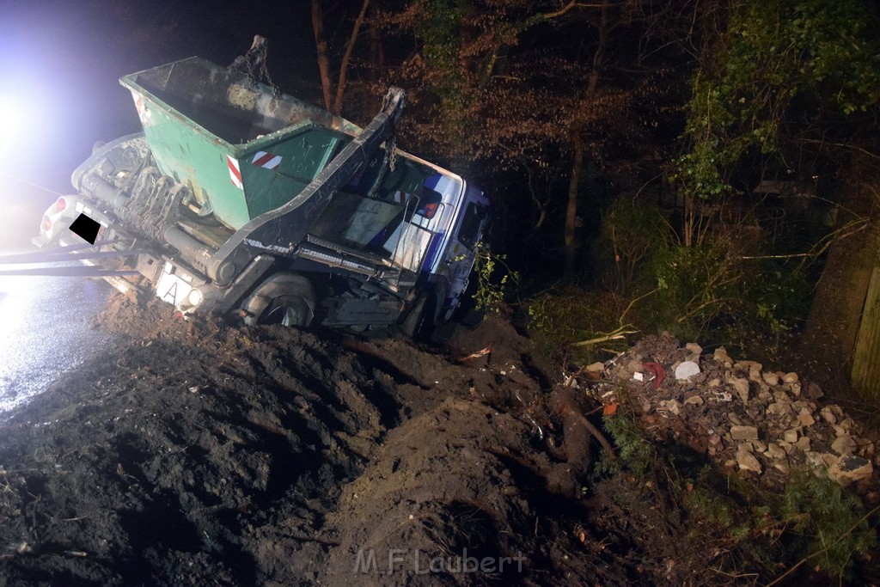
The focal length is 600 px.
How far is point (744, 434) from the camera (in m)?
5.402
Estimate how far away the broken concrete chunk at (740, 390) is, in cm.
587.9
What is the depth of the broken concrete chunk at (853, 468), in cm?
504.1
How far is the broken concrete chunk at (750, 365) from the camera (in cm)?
618.4
